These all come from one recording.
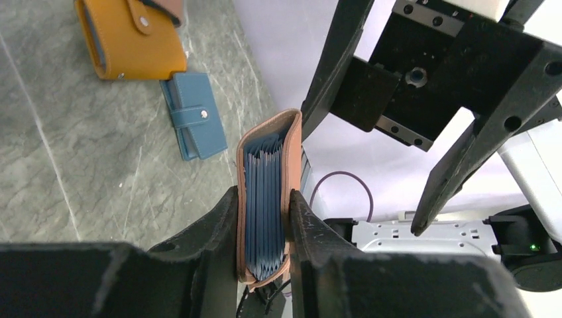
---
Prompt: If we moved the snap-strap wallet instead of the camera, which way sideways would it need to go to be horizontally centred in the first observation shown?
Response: right

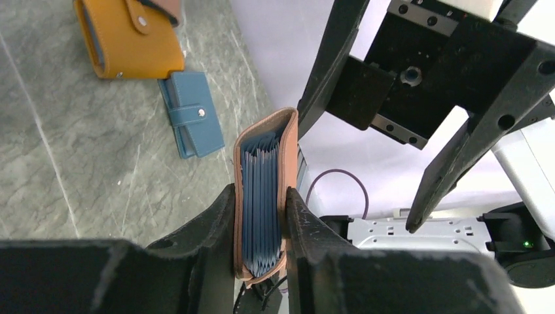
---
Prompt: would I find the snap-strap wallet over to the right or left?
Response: left

